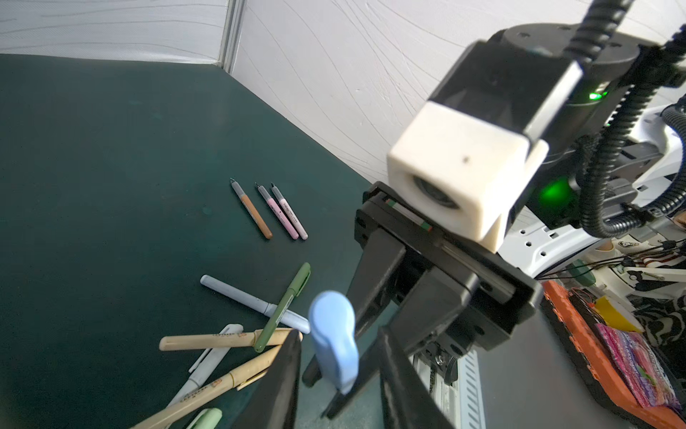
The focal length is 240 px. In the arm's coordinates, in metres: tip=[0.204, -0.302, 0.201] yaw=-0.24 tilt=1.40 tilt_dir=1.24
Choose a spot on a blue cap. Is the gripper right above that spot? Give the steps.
Blue cap: pixel (332, 313)
Where the gripper would land: (336, 344)
Offset right in the image ≈ -0.016 m
Offset up in the image ≈ -0.006 m, ignoring height (the point only appears above the landing spot because of the viewpoint)
Image right, in the arm's axes = (cos(yaw), sin(yaw)) = (cos(-0.24), sin(-0.24)) = (0.971, -0.238)
Image up, in the arm's axes = (-sin(yaw), cos(yaw)) = (0.238, 0.971)
Move = offset right × image right + offset up × image up = -0.016 × (0.971, -0.238) + (-0.006) × (0.238, 0.971) = (-0.017, -0.002) m
New position = tip + move = (0.204, -0.302) + (-0.017, -0.002) = (0.187, -0.304) m
Distance to move = √((-0.017)² + (-0.002)²) = 0.017 m
Lined up (within 0.02 m)? 0.017 < 0.02, so yes
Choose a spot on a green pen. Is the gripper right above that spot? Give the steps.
Green pen: pixel (301, 277)
Where the gripper would land: (336, 344)
Offset right in the image ≈ 0.038 m, ignoring height (the point only appears left of the landing spot because of the viewpoint)
Offset up in the image ≈ 0.159 m
Image right, in the arm's axes = (cos(yaw), sin(yaw)) = (cos(-0.24), sin(-0.24)) = (0.971, -0.238)
Image up, in the arm's axes = (-sin(yaw), cos(yaw)) = (0.238, 0.971)
Move = offset right × image right + offset up × image up = 0.038 × (0.971, -0.238) + 0.159 × (0.238, 0.971) = (0.075, 0.145) m
New position = tip + move = (0.204, -0.302) + (0.075, 0.145) = (0.279, -0.157) m
Distance to move = √(0.075² + 0.145²) = 0.163 m
Lined up (within 0.02 m)? 0.163 ≥ 0.02, so no
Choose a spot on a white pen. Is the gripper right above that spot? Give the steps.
White pen: pixel (289, 212)
Where the gripper would land: (336, 344)
Offset right in the image ≈ 0.005 m, ignoring height (the point only appears left of the landing spot because of the viewpoint)
Offset up in the image ≈ 0.275 m
Image right, in the arm's axes = (cos(yaw), sin(yaw)) = (cos(-0.24), sin(-0.24)) = (0.971, -0.238)
Image up, in the arm's axes = (-sin(yaw), cos(yaw)) = (0.238, 0.971)
Move = offset right × image right + offset up × image up = 0.005 × (0.971, -0.238) + 0.275 × (0.238, 0.971) = (0.070, 0.266) m
New position = tip + move = (0.204, -0.302) + (0.070, 0.266) = (0.274, -0.036) m
Distance to move = √(0.070² + 0.266²) = 0.275 m
Lined up (within 0.02 m)? 0.275 ≥ 0.02, so no
